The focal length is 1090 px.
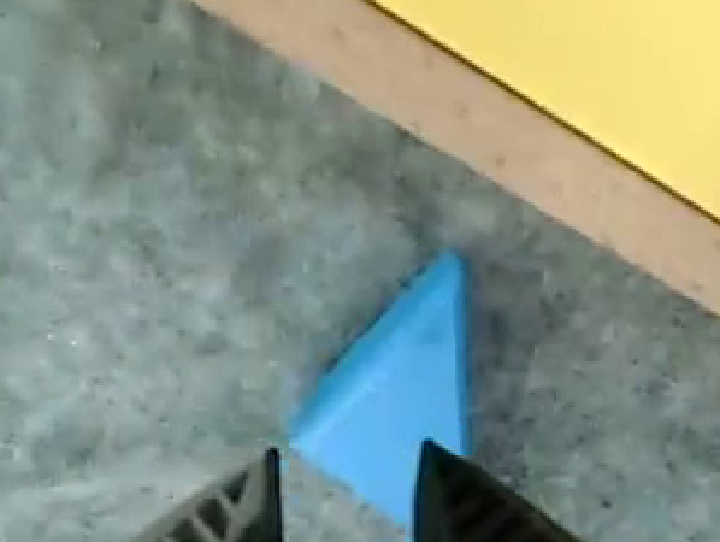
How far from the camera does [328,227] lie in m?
0.14

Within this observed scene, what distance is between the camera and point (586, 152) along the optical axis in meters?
0.13

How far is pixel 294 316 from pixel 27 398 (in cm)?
3.9

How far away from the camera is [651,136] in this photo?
126mm

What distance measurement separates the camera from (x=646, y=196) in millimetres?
128

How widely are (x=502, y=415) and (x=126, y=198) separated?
0.192 feet

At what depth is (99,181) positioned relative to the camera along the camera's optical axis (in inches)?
5.34

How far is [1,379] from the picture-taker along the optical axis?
14.9 centimetres

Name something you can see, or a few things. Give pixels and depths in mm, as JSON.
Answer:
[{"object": "small blue triangle", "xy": [393, 386], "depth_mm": 141}]

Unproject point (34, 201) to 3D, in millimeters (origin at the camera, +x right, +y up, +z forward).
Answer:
(-40, 9, 137)

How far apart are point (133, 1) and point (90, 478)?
0.07 meters

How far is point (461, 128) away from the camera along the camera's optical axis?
0.410ft

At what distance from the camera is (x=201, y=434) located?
0.501ft

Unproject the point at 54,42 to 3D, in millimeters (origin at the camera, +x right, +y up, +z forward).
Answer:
(-35, 26, 127)

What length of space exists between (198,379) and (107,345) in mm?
13
